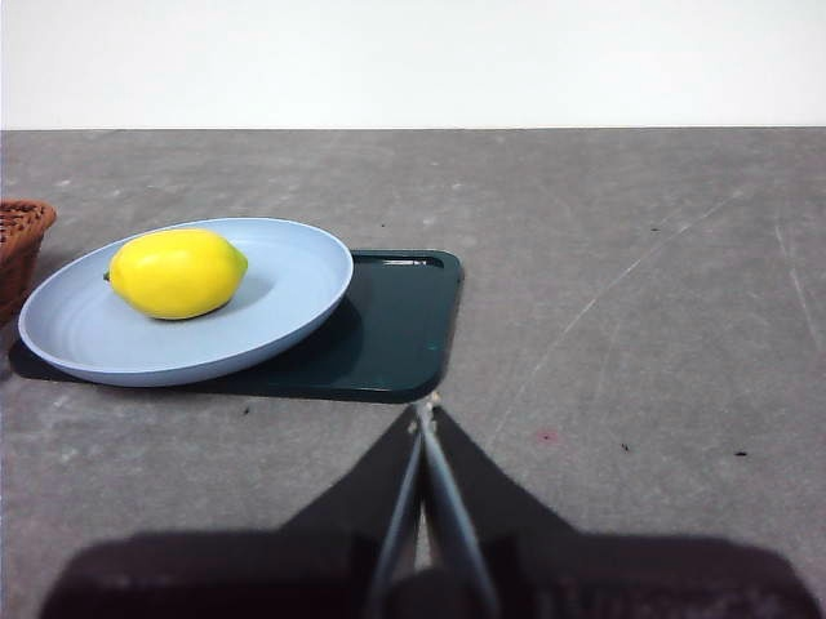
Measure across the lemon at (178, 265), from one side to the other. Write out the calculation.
Real size: about 5.6 cm
Edge pixels: (178, 228), (178, 319)
Apparent size = 319 - 228 = 91 px
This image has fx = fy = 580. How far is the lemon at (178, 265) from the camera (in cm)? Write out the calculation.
Distance = focal length * real size / apparent size = 580 * 5.6 / 91 = 35.7 cm
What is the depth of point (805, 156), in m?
0.608
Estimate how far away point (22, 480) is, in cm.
28.1
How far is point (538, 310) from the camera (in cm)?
38.7
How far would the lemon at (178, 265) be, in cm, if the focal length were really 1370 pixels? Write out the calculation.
Distance = focal length * real size / apparent size = 1370 * 5.6 / 91 = 84.3 cm
